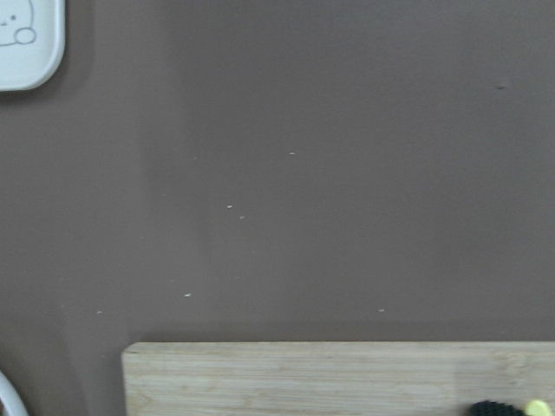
Tell me the distance from the viewpoint to the spot at [379, 258]. Use centimeters. Roughly is fine. Format: JSON
Answer:
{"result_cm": 26}
Compute the norm of the vector from the spot at [351, 15] to the spot at [307, 166]. Use centimeters. Roughly is fine. Format: JSON
Answer:
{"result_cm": 10}
The spot at [488, 214] is how far from the camera? Use centimeters. Roughly is fine. Format: JSON
Answer:
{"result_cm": 25}
